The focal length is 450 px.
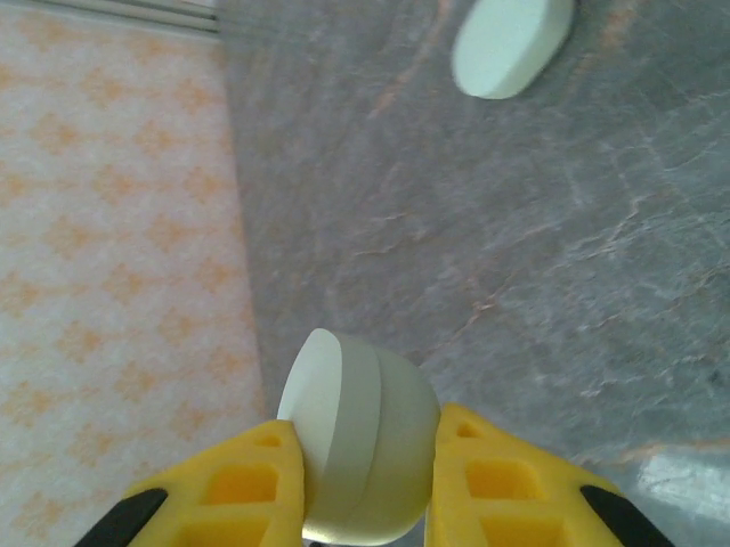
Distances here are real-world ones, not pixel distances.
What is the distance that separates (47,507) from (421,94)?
0.678 metres

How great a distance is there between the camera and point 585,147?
19.7 cm

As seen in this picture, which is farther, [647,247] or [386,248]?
[386,248]

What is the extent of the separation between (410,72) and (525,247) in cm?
14.4

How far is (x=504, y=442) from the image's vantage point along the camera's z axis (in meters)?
0.077

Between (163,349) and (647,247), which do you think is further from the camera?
(163,349)

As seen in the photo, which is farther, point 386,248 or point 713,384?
point 386,248

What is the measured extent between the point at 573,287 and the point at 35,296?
2.139 feet

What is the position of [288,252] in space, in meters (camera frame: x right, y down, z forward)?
(-0.092, -0.020, 0.504)

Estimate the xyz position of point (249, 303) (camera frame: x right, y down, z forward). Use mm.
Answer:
(-196, 55, 727)

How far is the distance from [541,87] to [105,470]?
0.697m

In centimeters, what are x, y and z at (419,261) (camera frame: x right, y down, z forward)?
(3.4, -0.6, 30.5)

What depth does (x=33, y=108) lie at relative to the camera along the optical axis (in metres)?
0.595

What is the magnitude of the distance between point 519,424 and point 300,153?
324mm

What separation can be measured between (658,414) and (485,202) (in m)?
0.131

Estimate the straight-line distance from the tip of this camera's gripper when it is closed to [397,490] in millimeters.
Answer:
17

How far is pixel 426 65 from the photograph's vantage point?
0.914ft

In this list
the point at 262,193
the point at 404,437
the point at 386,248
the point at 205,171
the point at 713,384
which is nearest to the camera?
the point at 404,437

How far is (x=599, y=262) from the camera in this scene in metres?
0.197

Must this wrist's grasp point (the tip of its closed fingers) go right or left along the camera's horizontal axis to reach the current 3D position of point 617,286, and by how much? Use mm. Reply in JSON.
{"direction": "right", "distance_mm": 107}

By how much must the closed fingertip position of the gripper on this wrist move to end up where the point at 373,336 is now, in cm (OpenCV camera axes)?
(0.3, 2.0, 27.4)

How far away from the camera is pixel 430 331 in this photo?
0.996 ft

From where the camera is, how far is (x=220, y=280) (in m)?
0.707

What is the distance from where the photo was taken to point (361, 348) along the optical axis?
0.297ft

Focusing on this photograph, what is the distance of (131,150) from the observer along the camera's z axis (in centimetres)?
65.3

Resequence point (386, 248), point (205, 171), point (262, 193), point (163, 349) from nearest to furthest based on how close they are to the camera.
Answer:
point (386, 248)
point (262, 193)
point (163, 349)
point (205, 171)

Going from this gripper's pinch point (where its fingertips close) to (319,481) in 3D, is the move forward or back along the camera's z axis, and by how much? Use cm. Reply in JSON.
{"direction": "back", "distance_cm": 2.8}
